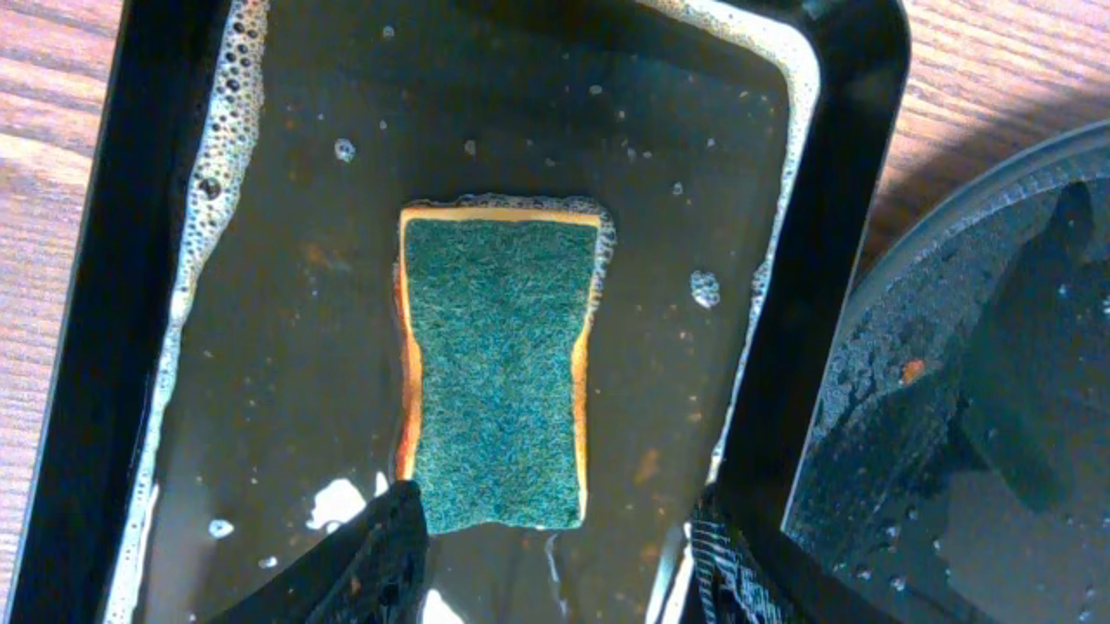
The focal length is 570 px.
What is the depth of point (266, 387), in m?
0.16
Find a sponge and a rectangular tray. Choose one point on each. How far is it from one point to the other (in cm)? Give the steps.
Sponge: at (507, 257), depth ≈ 14.7 cm
Rectangular tray: at (857, 33), depth ≈ 15.9 cm
Gap across the image ≈ 11.8 cm
Depth gap = 15.9 - 14.7 = 1.2 cm
Straight-line distance = sqrt(gap across the image^2 + depth gap^2) = sqrt(11.8^2 + 1.2^2) = 11.9 cm
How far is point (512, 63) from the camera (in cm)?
16.6
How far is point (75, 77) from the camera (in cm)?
15.2
